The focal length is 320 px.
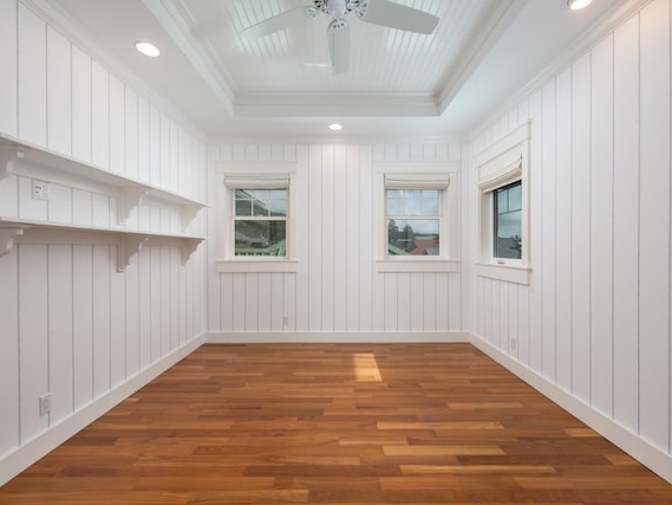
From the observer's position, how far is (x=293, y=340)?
3759 millimetres

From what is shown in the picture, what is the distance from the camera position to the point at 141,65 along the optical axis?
2.32 m

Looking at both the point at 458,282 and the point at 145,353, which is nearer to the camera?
the point at 145,353

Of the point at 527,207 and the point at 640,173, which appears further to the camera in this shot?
the point at 527,207

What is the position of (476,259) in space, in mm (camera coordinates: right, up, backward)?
(1614, -81, -3599)

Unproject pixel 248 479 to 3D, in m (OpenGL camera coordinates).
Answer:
(-0.42, -1.10, -1.53)

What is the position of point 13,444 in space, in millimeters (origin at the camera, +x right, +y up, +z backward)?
(-1575, -935, -1551)

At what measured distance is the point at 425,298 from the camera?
378 centimetres

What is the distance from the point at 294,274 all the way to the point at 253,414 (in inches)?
72.9

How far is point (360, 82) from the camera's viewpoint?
2965 mm

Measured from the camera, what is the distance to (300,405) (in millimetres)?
2240

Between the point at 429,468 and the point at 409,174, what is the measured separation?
3.01m

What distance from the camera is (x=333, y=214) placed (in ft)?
12.4

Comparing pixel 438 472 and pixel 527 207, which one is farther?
pixel 527 207

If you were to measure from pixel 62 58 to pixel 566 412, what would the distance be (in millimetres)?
3845

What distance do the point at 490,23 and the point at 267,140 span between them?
97.9 inches

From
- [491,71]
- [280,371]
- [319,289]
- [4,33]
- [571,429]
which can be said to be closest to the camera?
[4,33]

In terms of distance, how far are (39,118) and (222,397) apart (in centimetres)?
205

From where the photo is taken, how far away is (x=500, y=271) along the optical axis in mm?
3054

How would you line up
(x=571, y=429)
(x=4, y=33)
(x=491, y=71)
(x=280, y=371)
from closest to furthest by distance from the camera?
1. (x=4, y=33)
2. (x=571, y=429)
3. (x=491, y=71)
4. (x=280, y=371)

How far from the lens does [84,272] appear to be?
6.55 feet

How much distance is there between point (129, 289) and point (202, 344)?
1.51 m

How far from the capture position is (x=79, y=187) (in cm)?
191
